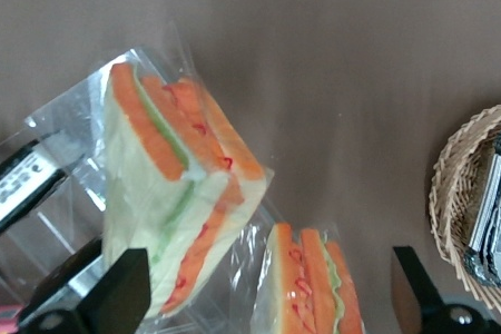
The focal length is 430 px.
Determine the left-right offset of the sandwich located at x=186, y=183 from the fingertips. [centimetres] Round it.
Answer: 3 to the left
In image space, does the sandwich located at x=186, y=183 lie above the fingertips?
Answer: yes
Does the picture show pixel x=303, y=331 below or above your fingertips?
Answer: below
